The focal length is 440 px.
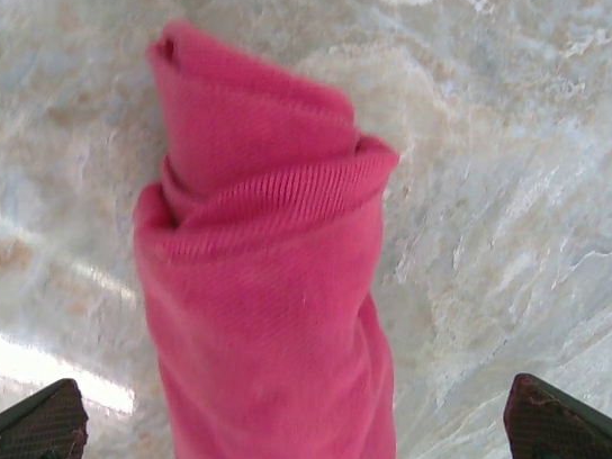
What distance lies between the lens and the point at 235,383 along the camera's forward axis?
111 mm

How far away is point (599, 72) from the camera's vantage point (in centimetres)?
27.2

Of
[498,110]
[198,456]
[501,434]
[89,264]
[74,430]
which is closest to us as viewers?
[74,430]

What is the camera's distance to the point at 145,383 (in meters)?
0.211

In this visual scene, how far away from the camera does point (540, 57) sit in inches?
9.77

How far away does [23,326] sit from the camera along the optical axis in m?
0.177

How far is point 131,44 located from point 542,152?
0.240 m

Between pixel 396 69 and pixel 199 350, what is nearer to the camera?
pixel 199 350

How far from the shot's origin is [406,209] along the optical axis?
0.803 ft

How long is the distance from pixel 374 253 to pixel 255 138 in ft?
0.151

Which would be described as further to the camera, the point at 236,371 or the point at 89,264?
the point at 89,264

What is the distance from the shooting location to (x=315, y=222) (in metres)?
0.103

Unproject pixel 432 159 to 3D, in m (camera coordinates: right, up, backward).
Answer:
(0.067, 0.037, -0.240)

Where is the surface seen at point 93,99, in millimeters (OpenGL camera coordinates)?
(-78, 48, -161)

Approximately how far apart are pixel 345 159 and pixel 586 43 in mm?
226

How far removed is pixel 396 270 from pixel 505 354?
14.8cm

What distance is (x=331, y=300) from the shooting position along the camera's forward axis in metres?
0.109

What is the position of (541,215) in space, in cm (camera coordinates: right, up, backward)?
(15.6, 0.9, -29.7)

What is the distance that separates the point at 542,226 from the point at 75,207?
0.283 metres

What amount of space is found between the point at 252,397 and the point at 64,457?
0.144 feet

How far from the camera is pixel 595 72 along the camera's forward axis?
271 mm

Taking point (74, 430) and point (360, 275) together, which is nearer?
point (74, 430)

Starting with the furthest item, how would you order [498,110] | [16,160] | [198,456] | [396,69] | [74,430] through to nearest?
[498,110] → [396,69] → [16,160] → [198,456] → [74,430]
